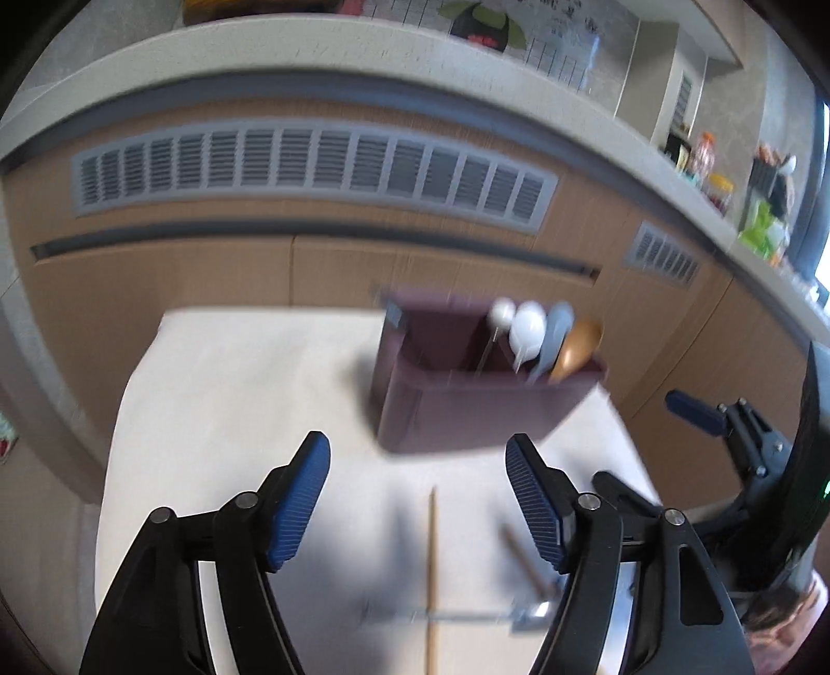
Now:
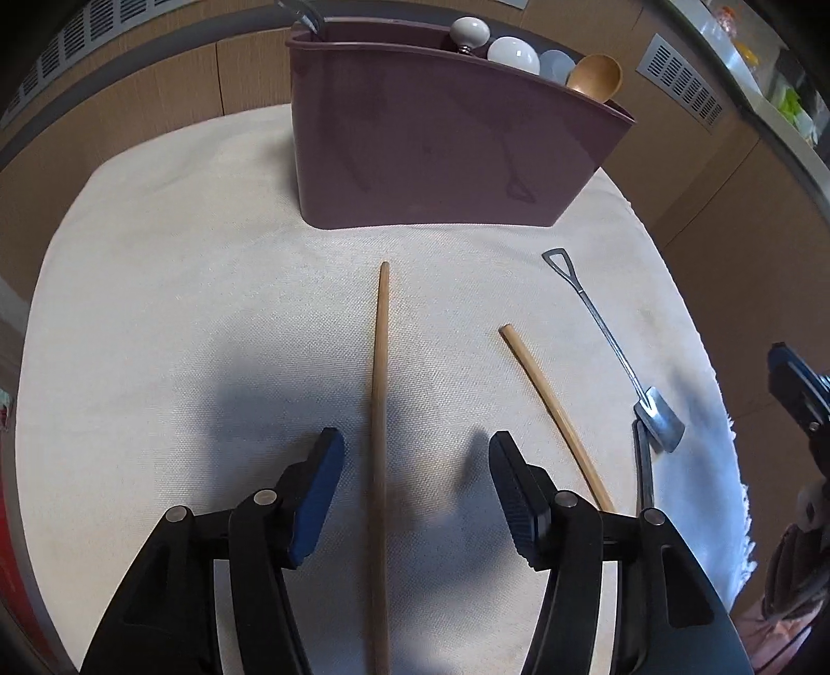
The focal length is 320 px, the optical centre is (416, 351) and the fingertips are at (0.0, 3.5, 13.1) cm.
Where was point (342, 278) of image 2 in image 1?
[407, 494]
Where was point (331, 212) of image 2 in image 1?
[398, 446]
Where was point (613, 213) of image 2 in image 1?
[593, 420]
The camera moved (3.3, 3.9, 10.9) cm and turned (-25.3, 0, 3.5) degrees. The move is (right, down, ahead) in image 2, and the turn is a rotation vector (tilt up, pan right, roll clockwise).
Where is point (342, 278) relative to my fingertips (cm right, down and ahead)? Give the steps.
In image 1: (407, 494)
Lens distortion: small
Without the rotation = (407, 494) rotated by (25.3, 0, -3.5) degrees = (412, 345)
Parallax in x = 412 - 342 = 70 px
Pixels from centre = 412 - 416 = -4 px
Depth = (focal length * move right - pixels from centre * move ahead) / parallax = (320 * 3.3 - (-4) * 10.9) / 70 = (1056 - (-43.6)) / 70 = 1099.6 / 70 = 15.7 cm
Right of the camera: about -3.8 cm
Down from the camera: about -3.7 cm
Offset = (right, down, depth) - fingertips = (-3.8, -3.7, 15.7) - (0.0, 3.5, 13.1) = (-3.8, -7.2, 2.6) cm
Between the fingers? no
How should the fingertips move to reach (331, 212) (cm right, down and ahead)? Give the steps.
In image 1: (398, 446)
Lens distortion: too large to triangulate
Estimated depth: about 15.1 cm
Right of the camera: about -4.4 cm
Down from the camera: about -7.2 cm
Offset = (right, down, depth) - fingertips = (-4.4, -7.2, 15.1) - (0.0, 3.5, 13.1) = (-4.4, -10.7, 2.0) cm
Between the fingers? no
